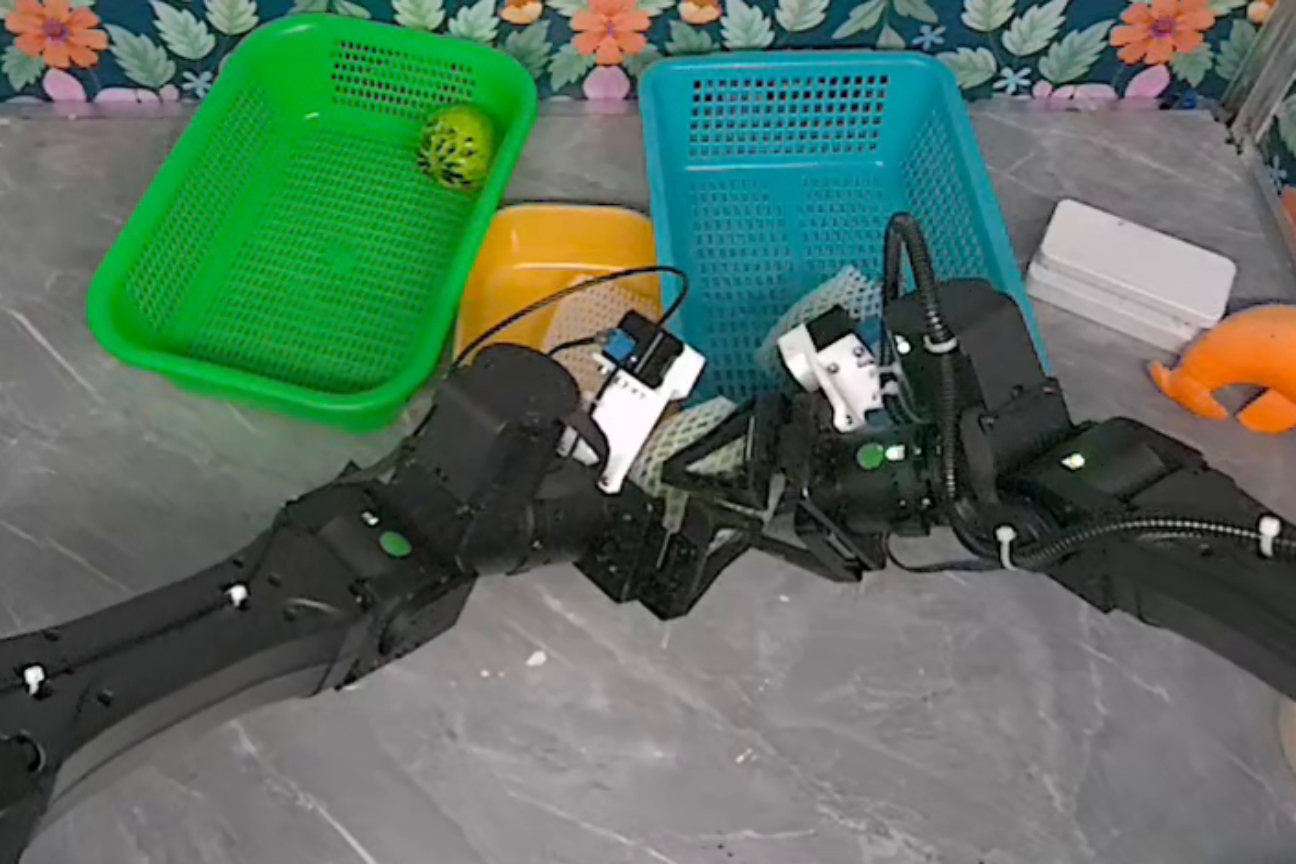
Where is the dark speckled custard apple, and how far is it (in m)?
(454, 149), 1.111 m
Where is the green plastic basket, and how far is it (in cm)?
(298, 254), 111.7 cm
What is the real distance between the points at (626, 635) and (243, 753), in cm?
26.4
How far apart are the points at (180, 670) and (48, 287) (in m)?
0.666
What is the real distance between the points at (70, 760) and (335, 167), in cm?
74.7
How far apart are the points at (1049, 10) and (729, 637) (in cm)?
63.3
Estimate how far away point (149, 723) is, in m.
0.502
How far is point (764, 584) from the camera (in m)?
0.944
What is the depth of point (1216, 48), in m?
1.227
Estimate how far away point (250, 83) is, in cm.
115.1
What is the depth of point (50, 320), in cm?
109.6
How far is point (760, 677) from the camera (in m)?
0.899
